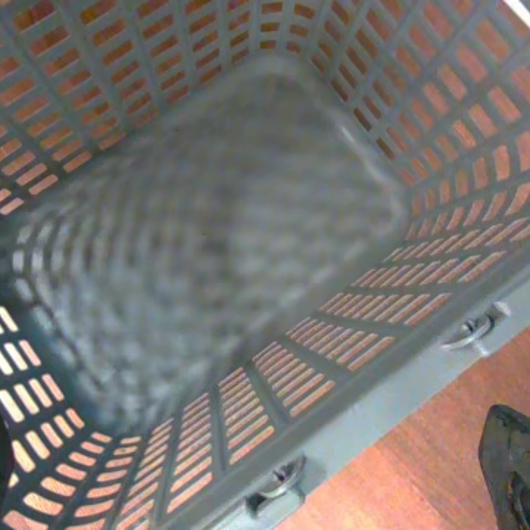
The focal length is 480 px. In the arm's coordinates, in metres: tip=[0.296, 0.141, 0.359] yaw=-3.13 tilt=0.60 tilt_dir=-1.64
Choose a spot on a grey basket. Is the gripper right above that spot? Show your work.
Grey basket: pixel (518, 112)
Spot straight below the gripper: (229, 356)
Error right in the image ~ 0.178 m
Error up in the image ~ 0.158 m
Image right, in the arm's axes = (cos(yaw), sin(yaw)) = (cos(-3.13), sin(-3.13)) = (-1.000, -0.012)
Image up, in the arm's axes = (-sin(yaw), cos(yaw)) = (0.012, -1.000)
Move = error right * image right + error up * image up = 0.178 * (-1.000, -0.012) + 0.158 * (0.012, -1.000) = (-0.176, -0.160) m
New position = tip + move = (0.296, 0.141) + (-0.176, -0.160) = (0.120, -0.019) m
Distance to move = sqrt((-0.176)**2 + (-0.160)**2) = 0.238 m
Lined up (within 0.02 m)? 0.238 >= 0.02, so no
